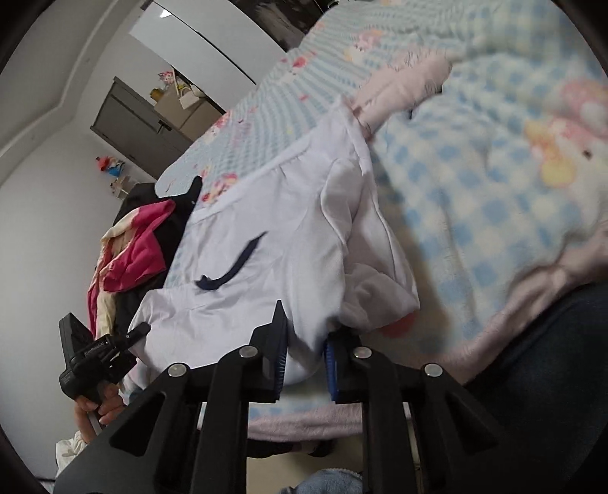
checking depth order, pixel (279,429) or pixel (222,62) nearer the camera?
Pixel (279,429)

From this vantage point, how far off is pixel (187,94) in metres?
1.652 m

Give the depth of pixel (404,102) relative to the camera. I need it in metres.
0.209 m

Is pixel (300,132) nearer the camera than pixel (381,131), or is it the reverse?
Pixel (381,131)

Give the 3D distance separating pixel (381,131) and pixel (404,102). I need it in metres.
0.051 m

What's the distance to pixel (239,413) from the camera position in metres?
0.050 m

